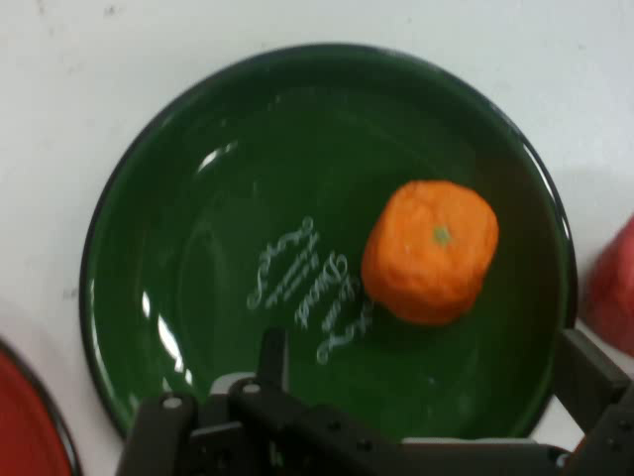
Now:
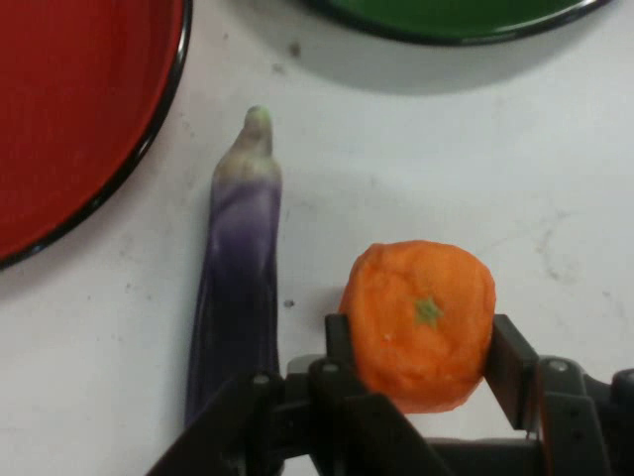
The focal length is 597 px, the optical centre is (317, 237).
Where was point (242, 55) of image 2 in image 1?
out of view
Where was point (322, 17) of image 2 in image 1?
out of view
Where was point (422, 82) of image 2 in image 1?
out of view
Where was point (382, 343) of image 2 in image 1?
moved
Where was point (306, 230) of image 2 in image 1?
out of view
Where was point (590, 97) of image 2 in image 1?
out of view
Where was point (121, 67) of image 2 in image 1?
out of view
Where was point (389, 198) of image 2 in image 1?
out of view
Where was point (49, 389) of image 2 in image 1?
out of view
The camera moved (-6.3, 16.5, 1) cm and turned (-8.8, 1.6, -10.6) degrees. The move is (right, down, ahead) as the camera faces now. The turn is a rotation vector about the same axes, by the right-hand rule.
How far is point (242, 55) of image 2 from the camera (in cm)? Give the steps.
In image 1: out of view, so can't triangulate
Depth by eye ≈ 28.2 cm
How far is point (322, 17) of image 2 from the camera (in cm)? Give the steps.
In image 1: out of view, so can't triangulate
Depth by eye ≈ 28.1 cm
